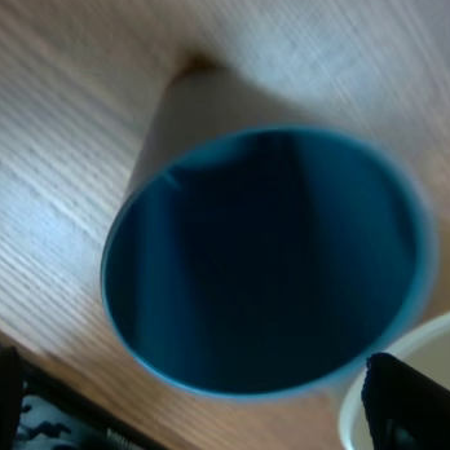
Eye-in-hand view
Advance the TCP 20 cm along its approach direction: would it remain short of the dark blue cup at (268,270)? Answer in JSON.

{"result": false}

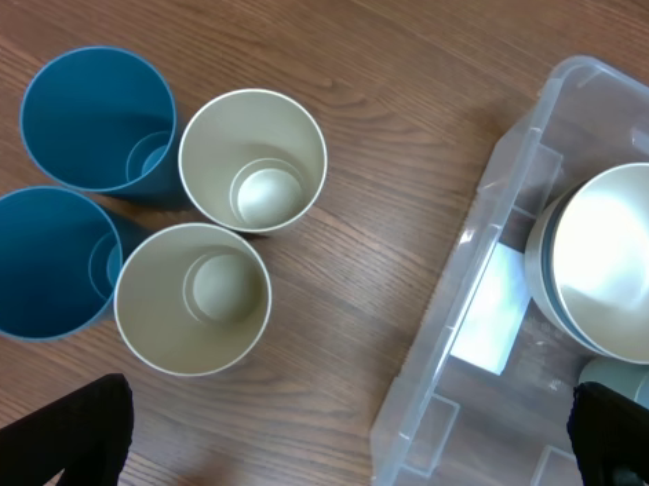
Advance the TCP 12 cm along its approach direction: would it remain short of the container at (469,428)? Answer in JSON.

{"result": true}

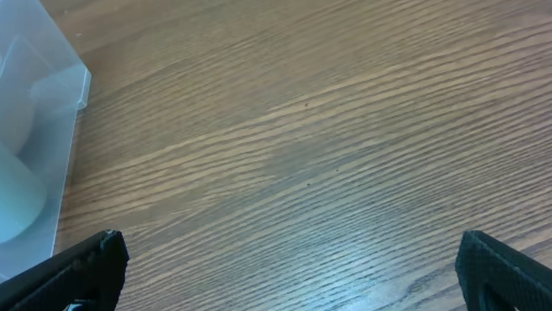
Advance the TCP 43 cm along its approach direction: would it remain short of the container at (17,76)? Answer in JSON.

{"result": false}

